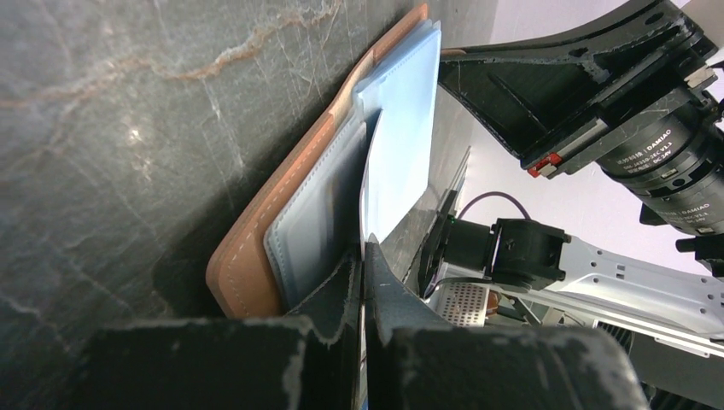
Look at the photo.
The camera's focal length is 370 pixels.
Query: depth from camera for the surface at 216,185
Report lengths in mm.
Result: 78
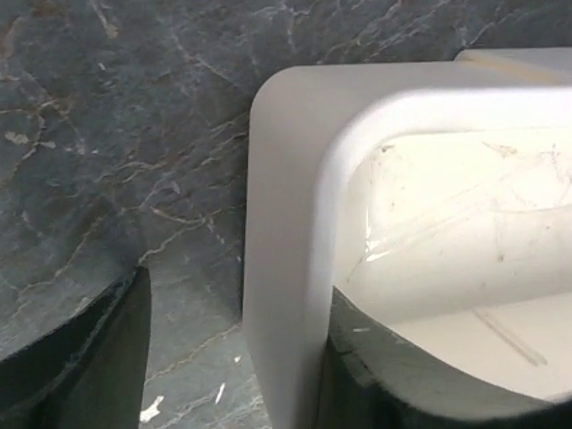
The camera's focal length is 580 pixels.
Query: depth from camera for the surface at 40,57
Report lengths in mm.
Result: 120
